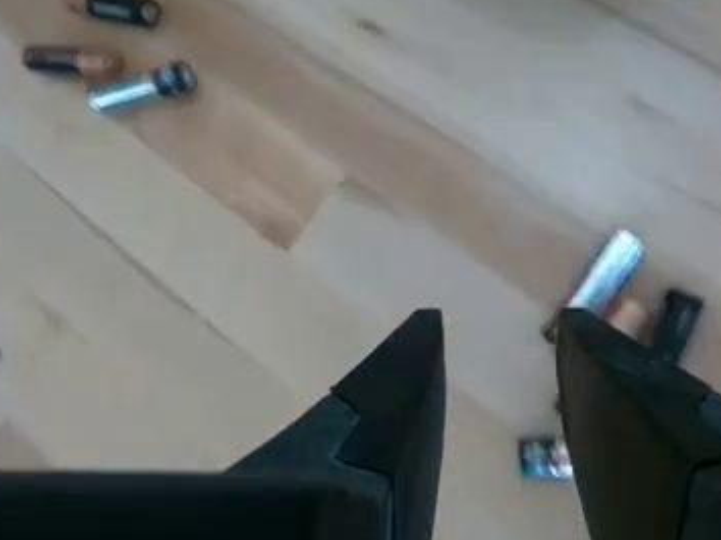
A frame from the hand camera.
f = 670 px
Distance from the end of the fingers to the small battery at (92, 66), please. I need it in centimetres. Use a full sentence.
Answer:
From the end effector fingertips to the small battery at (92, 66) it is 28.4 centimetres.
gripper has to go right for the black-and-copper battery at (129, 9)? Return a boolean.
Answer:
False
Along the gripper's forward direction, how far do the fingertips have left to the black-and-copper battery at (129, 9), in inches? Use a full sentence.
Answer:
The along-axis distance from the fingertips to the black-and-copper battery at (129, 9) works out to 9.2 inches.
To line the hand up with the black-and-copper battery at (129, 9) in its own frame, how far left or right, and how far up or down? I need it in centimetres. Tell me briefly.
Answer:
Move the gripper 15.5 centimetres left and 4.3 centimetres up.
